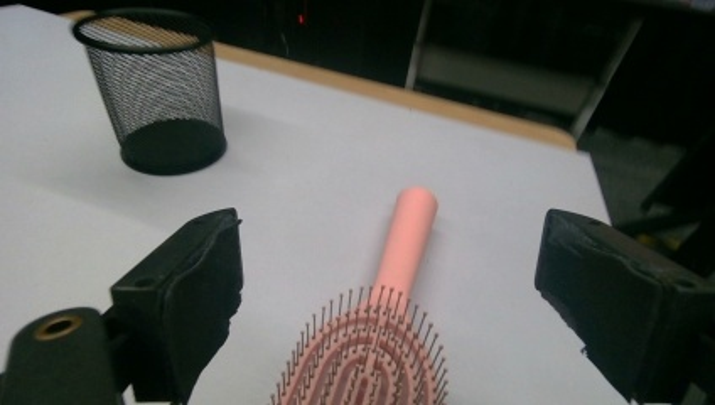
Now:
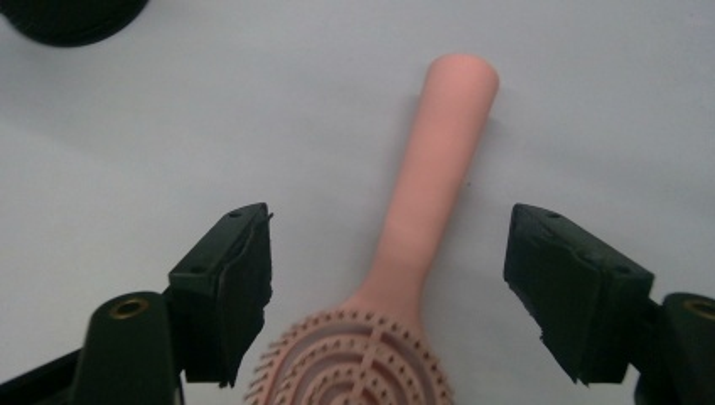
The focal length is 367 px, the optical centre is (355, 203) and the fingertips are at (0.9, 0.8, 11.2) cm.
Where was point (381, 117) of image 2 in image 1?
[368, 225]
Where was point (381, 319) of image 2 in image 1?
[385, 311]
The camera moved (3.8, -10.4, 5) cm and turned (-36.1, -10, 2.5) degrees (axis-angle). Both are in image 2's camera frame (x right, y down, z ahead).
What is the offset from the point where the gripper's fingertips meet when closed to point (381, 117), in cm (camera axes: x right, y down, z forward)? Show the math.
In image 1: (368, 225)
Lens distortion: small
With the camera's turn undone = (368, 225) rotated by (36.1, 10, -2.5) degrees = (440, -38)
Shift in y = -38 - 117 = -155 px
Pixels from centre = -38 - 203 = -241 px
Depth = (focal length * move down - pixels from centre * move ahead) / shift = (367 * (-10.4) - (-241) * 5) / (-155) = (-3816.8 - (-1205)) / (-155) = -2611.8 / (-155) = 16.9 cm
Right of the camera = (x - centre x) * depth / focal length = (381 - 355) * 16.9 / 367 = 1.2 cm
Down from the camera = (y - centre y) * depth / focal length = (117 - 203) * 16.9 / 367 = -4.0 cm
From the fingertips = (right, down, depth) - fingertips = (1.2, -4.0, 16.9) - (0.9, 0.8, 11.2) = (0.3, -4.8, 5.7) cm
Between the fingers? no
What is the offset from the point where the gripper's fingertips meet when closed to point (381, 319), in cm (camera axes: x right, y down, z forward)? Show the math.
In image 1: (385, 311)
Lens distortion: small
With the camera's turn undone = (385, 311) rotated by (36.1, 10, -2.5) degrees = (454, 68)
Shift in y = 68 - 319 = -251 px
Pixels from centre = 68 - 203 = -135 px
Depth = (focal length * move down - pixels from centre * move ahead) / shift = (367 * (-10.4) - (-135) * 5) / (-251) = (-3816.8 - (-675)) / (-251) = -3141.8 / (-251) = 12.5 cm
Right of the camera = (x - centre x) * depth / focal length = (381 - 355) * 12.5 / 367 = 0.9 cm
Down from the camera = (y - centre y) * depth / focal length = (319 - 203) * 12.5 / 367 = 4.0 cm
From the fingertips = (right, down, depth) - fingertips = (0.9, 4.0, 12.5) - (0.9, 0.8, 11.2) = (0.0, 3.2, 1.3) cm
Between the fingers? no
